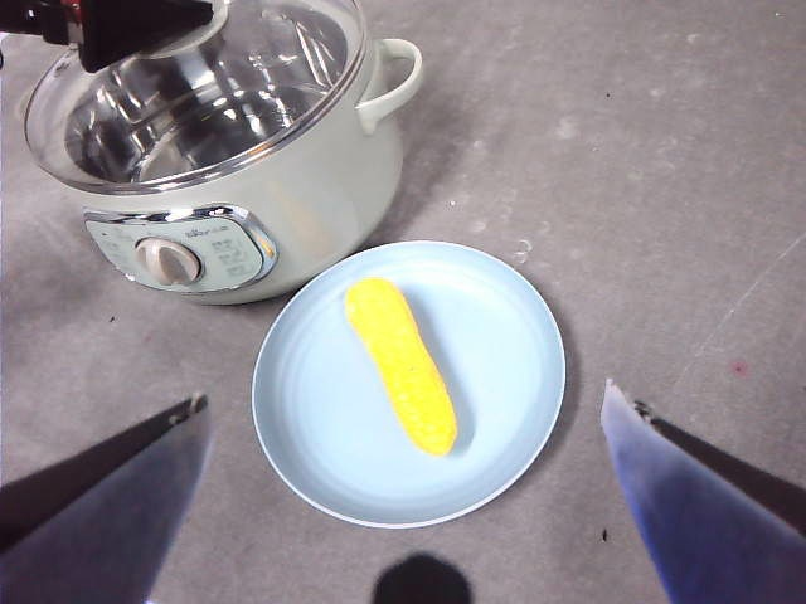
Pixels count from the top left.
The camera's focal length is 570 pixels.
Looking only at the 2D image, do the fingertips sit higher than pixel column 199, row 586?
yes
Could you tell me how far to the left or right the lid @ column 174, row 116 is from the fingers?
200 millimeters left
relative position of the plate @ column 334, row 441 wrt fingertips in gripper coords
49 millimeters left, 141 millimeters down and 187 millimeters forward
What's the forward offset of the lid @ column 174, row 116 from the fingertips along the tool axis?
389 millimeters
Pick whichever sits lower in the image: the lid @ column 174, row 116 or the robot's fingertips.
the robot's fingertips
